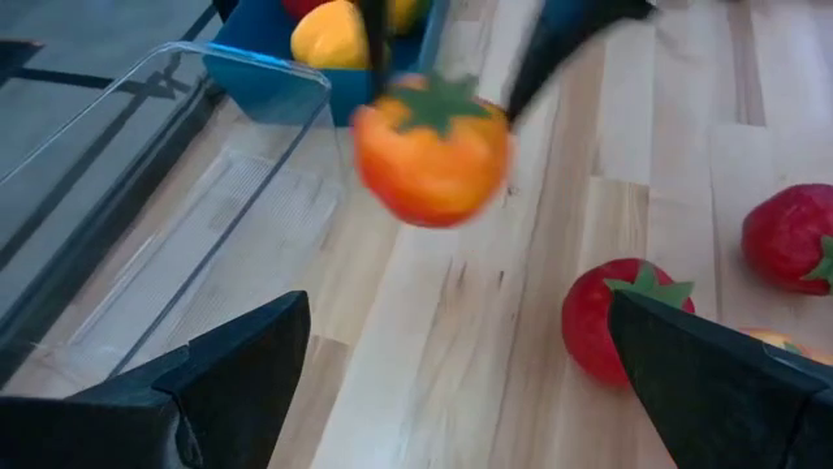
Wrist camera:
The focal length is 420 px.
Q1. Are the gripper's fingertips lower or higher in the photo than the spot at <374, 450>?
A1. higher

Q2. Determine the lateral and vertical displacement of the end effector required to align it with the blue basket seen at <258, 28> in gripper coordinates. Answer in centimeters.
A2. 17.2 cm left, 11.0 cm up

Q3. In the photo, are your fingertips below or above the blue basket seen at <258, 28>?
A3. below

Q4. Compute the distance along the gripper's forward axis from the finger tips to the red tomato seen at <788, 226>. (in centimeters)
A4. 12.9 cm

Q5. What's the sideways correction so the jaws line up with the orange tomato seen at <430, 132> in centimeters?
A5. 0.6 cm left

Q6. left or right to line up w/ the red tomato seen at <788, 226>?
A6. right

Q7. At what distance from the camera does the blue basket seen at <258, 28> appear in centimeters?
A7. 41.3 cm

